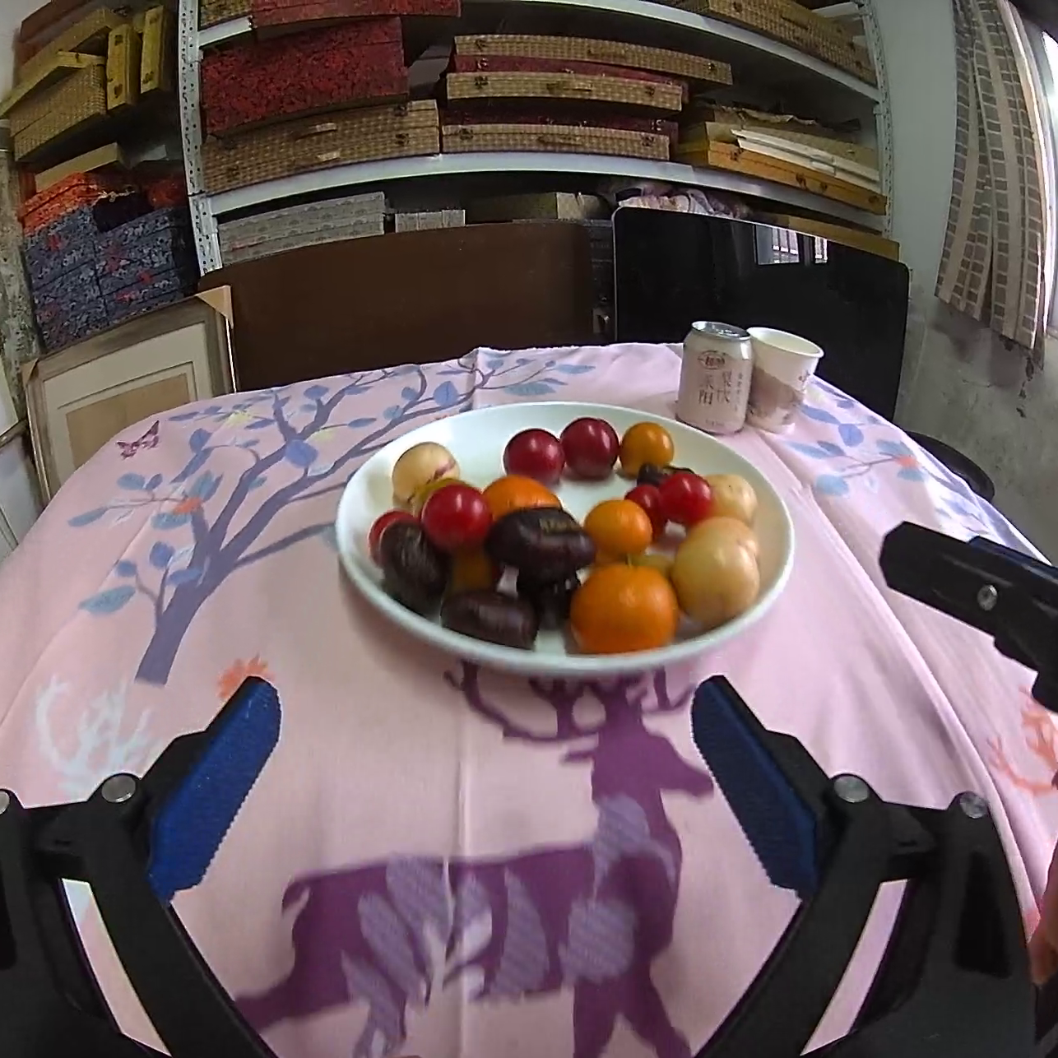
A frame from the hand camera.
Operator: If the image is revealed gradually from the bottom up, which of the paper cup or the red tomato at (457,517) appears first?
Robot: the red tomato
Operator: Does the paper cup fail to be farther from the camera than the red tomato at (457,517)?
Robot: no
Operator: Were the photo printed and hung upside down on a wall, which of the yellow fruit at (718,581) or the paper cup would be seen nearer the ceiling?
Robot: the yellow fruit
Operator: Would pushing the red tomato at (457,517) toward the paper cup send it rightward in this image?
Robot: yes
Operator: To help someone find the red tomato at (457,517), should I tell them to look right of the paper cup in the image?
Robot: no
